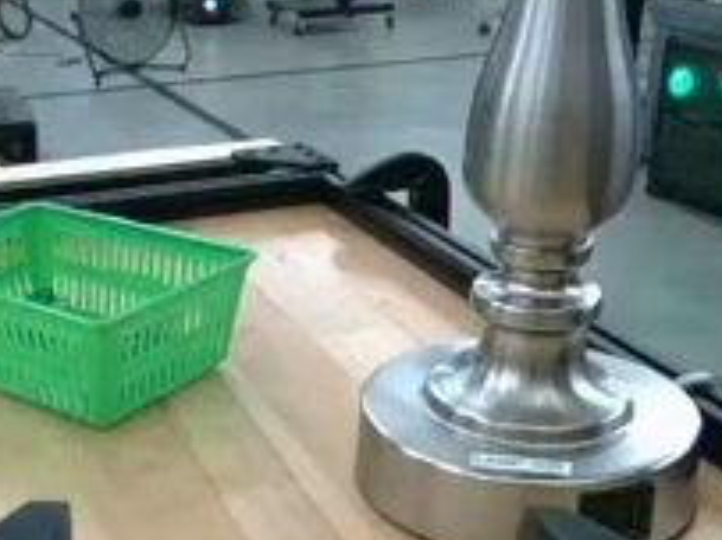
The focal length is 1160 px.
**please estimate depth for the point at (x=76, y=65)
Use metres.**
4.110 m

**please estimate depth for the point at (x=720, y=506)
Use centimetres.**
44.1 cm

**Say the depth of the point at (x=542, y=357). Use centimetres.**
42.7 cm

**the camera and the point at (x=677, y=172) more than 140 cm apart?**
Yes

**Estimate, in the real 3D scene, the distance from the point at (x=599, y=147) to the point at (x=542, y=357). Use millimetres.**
77 mm

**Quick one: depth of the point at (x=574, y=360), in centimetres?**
42.9 cm

